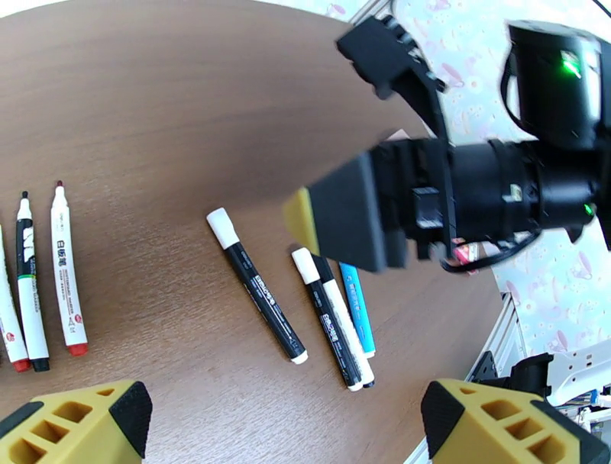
Looking down the gripper's axis, how far ahead of the tips is the light blue pen at x=355, y=297? In inches, please. -> 8
The light blue pen at x=355, y=297 right of the gripper? Reply YES or NO. -> YES.
Left/right offset of the white cap at x=219, y=221 with respect to the end effector? In inches, please. Count left as positive. -> +2
Check the distance from my fingertips to the black-and-white pen at x=323, y=313. In inches, please. -> 8
What side-to-side motion aligns the claw with the white pen at x=72, y=326? In inches, please. Positive means left. -> +6
How far is the white pen at x=72, y=326 beyond where the jaws currently end, along the gripper axis? In inches, please. -> 3
